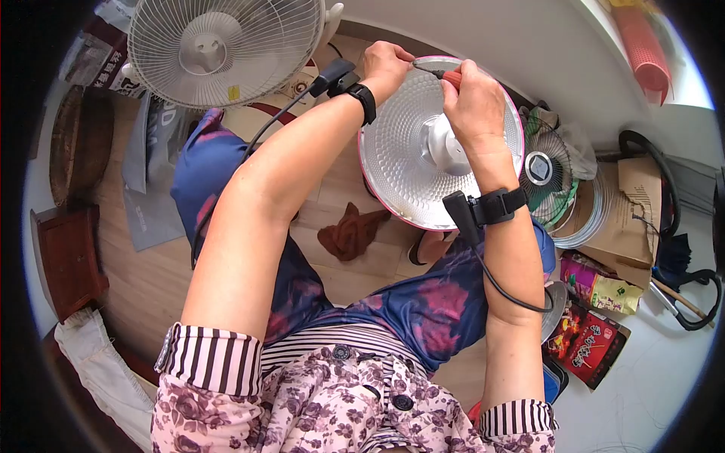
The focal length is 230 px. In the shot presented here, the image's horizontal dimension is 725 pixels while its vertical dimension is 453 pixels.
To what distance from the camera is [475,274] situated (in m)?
0.340

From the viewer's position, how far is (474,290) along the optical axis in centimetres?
33.5

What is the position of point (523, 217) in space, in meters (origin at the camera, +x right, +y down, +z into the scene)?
(0.169, -0.008, 0.232)

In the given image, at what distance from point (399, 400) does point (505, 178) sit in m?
0.277

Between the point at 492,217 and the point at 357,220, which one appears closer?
the point at 492,217

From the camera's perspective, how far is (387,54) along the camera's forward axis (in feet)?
0.920

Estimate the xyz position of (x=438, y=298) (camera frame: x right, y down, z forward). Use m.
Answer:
(0.106, 0.129, 0.383)

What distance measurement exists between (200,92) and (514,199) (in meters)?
0.664

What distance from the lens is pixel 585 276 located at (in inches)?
30.07

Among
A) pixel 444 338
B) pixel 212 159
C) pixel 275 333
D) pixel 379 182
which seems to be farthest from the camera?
pixel 379 182

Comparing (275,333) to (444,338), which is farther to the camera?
(444,338)

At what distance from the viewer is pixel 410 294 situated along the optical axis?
42.3 centimetres

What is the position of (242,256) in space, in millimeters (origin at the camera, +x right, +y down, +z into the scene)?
(-95, 22, 142)

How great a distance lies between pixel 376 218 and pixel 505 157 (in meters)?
0.515

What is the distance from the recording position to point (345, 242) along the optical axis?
676mm

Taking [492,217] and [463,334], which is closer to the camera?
[492,217]

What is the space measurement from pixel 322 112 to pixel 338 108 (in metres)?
0.022

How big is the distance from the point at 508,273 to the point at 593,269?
100.2 cm

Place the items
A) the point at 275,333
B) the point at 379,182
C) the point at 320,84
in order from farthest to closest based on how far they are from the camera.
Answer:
the point at 379,182 > the point at 275,333 > the point at 320,84

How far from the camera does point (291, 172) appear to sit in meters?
0.191

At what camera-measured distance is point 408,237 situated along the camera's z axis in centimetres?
75.7

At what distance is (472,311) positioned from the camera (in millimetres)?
321

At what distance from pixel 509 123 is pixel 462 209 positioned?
0.295m
